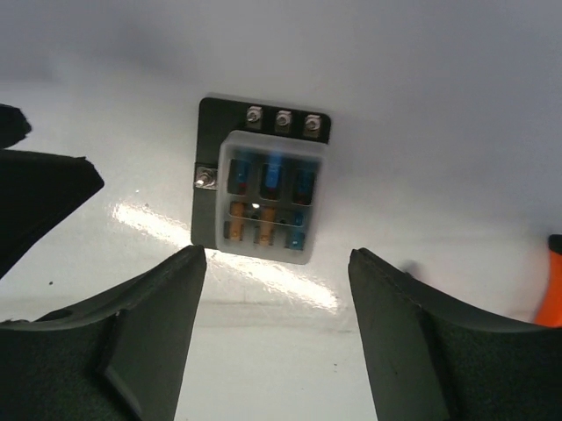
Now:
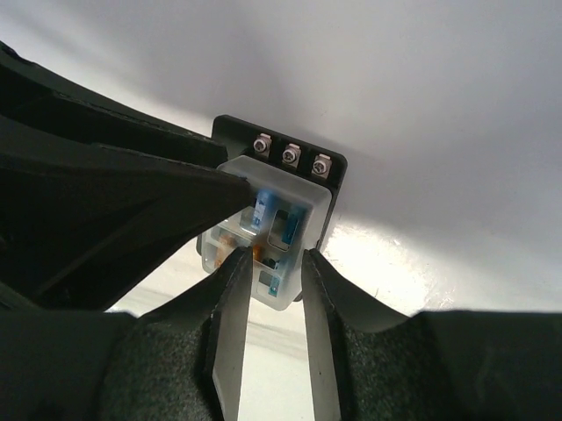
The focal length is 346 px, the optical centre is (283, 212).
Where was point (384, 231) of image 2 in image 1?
[382, 185]
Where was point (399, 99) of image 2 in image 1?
[392, 71]
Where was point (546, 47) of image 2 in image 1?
[492, 31]
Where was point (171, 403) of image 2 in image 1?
on the gripper
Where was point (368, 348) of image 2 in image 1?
on the gripper
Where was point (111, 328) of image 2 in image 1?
on the gripper
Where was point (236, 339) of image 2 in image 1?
on the gripper
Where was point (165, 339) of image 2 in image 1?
on the gripper
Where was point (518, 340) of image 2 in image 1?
on the gripper
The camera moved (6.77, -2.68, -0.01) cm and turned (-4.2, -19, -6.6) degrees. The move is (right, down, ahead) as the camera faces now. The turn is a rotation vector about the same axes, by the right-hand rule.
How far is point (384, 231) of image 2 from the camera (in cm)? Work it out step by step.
In image 1: (382, 185)
Lens distortion: small
Corrected for the turn = (382, 185) rotated by (4.2, 19, 6.6) degrees = (531, 173)
Parallax in x = 531 - 384 = 147 px
Pixels from centre = 531 - 283 = 248 px
Depth = (focal length * move right - pixels from centre * move ahead) / parallax = (346 * 6.77 - 248 * (-0.01)) / 147 = (2342.42 - (-2.48)) / 147 = 2344.9 / 147 = 16.0 cm
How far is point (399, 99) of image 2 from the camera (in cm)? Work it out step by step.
In image 1: (392, 71)
Lens distortion: small
Corrected for the turn = (392, 71) rotated by (4.2, 19, 6.6) degrees = (569, 33)
Parallax in x = 569 - 399 = 170 px
Pixels from centre = 569 - 283 = 286 px
Depth = (focal length * move right - pixels from centre * move ahead) / parallax = (346 * 6.77 - 286 * (-0.01)) / 170 = (2342.42 - (-2.86)) / 170 = 2345.28 / 170 = 13.8 cm
